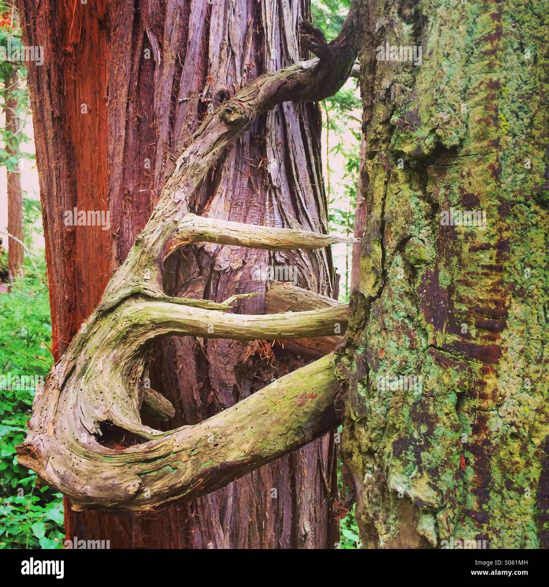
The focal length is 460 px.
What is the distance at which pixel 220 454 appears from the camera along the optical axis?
4.62 feet

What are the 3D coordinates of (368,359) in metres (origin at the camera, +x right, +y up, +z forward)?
(0.27, -0.19, 1.35)

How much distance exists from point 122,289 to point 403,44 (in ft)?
4.47

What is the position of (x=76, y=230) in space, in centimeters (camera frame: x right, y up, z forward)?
(-119, 38, 277)

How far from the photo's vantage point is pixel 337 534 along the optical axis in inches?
113

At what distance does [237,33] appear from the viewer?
2.65 metres

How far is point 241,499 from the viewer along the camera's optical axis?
8.50ft

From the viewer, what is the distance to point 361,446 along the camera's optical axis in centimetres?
133

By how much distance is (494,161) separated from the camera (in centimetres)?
115

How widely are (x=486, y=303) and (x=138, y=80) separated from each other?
7.55 ft

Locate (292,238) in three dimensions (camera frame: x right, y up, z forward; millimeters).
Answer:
(81, 241, 2033)

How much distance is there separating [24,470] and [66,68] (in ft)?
11.5

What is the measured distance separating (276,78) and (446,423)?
2010mm

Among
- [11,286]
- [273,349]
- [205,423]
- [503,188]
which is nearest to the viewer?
[503,188]

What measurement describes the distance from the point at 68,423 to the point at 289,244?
3.68 feet

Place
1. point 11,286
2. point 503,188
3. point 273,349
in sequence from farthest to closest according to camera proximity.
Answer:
1. point 11,286
2. point 273,349
3. point 503,188

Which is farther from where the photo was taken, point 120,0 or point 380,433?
point 120,0

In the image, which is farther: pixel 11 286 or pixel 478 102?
pixel 11 286

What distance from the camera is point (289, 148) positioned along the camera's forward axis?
278cm

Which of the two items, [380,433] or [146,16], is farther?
[146,16]

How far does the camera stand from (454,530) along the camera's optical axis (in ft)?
3.73

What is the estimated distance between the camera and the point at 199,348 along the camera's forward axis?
97.3 inches
